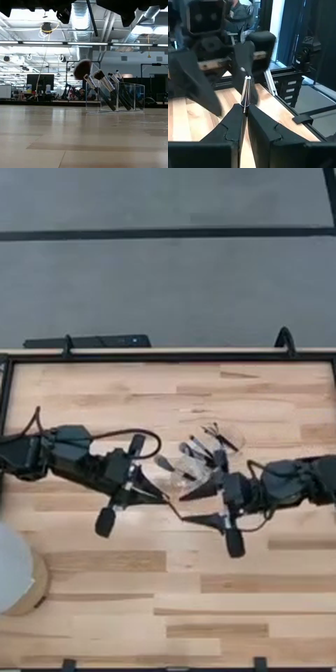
(1) Which one is closer up, the thin dark stick at 245,91 or pixel 321,31?
Solution: thin dark stick at 245,91
(2) What depth would a depth sensor at the camera report for pixel 226,42? Answer in m. Number only.
Solution: 0.20
(3) depth from camera for pixel 335,69
Answer in m. Number only.
Solution: 2.20
(4) Which has the lower depth value, pixel 308,99 or pixel 217,25?
Solution: pixel 217,25
